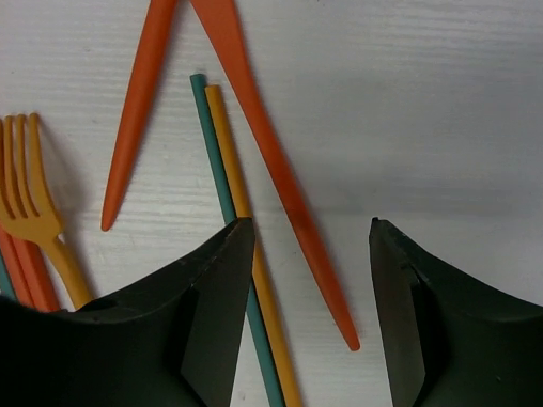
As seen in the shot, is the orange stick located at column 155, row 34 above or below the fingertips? above
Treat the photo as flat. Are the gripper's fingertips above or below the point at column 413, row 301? above
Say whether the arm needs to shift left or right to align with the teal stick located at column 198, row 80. left
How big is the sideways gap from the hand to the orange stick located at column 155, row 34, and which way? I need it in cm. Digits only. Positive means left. 5.1
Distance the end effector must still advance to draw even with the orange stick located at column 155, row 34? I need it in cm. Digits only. 4.2
